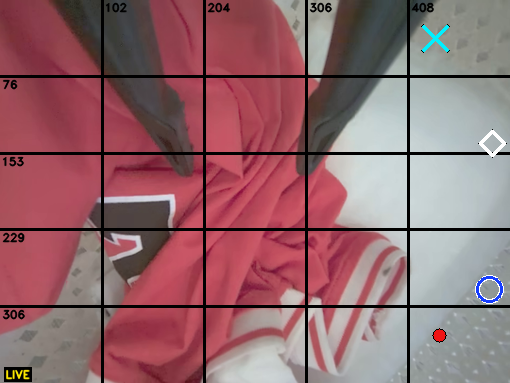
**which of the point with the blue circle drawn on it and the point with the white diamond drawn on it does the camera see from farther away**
Looks like the point with the white diamond drawn on it.

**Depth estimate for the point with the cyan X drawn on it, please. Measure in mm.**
Roughly 146 mm.

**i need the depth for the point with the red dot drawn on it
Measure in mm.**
Depth: 134 mm.

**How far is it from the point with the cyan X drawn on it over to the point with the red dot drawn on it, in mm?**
159 mm or so.

